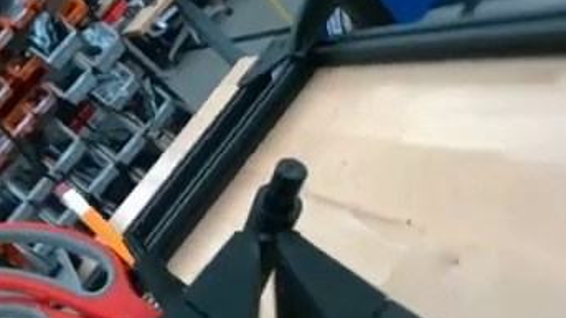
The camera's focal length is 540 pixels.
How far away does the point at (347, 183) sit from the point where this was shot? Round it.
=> Around 34 cm.
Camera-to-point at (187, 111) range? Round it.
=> 206 cm or so.
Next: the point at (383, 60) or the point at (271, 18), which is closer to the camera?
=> The nearer one is the point at (383, 60).
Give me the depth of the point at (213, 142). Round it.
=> It's about 48 cm away.
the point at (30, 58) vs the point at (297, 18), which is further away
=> The point at (30, 58) sits farther back.
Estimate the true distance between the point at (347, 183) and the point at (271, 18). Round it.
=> It's about 301 cm.
